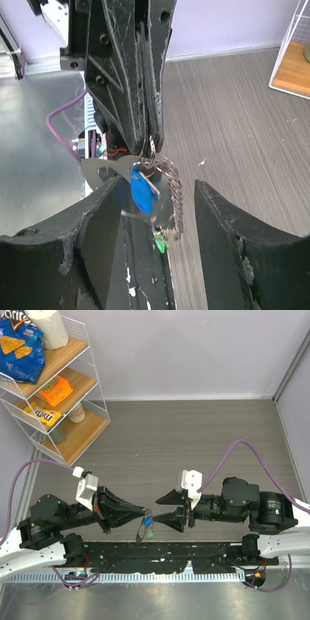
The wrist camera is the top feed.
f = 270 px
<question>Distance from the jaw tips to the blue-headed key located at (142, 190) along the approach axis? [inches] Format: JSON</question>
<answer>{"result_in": 0.5}</answer>
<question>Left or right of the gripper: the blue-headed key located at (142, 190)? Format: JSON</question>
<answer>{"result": "left"}</answer>
